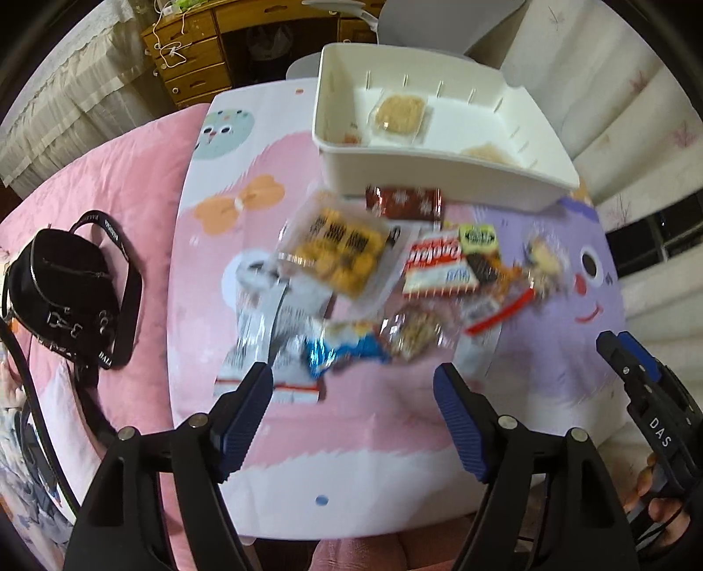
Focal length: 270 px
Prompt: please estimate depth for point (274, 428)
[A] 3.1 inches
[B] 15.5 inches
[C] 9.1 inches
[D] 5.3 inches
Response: C

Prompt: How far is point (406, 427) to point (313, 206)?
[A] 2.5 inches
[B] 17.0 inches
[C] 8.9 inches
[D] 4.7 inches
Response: C

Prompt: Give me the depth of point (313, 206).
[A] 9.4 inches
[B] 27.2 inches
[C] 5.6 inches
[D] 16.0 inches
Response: A

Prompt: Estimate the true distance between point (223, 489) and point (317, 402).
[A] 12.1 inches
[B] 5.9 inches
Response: B

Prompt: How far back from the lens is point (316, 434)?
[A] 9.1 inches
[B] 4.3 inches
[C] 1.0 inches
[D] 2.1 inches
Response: A

